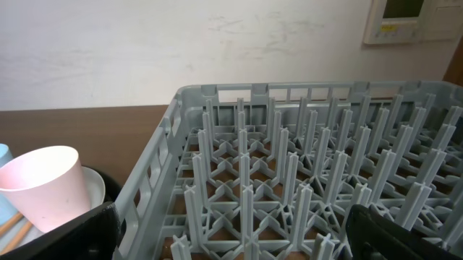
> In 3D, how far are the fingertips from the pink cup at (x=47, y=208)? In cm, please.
approximately 24.9cm
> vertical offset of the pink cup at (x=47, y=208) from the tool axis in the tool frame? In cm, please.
down by 10.7cm
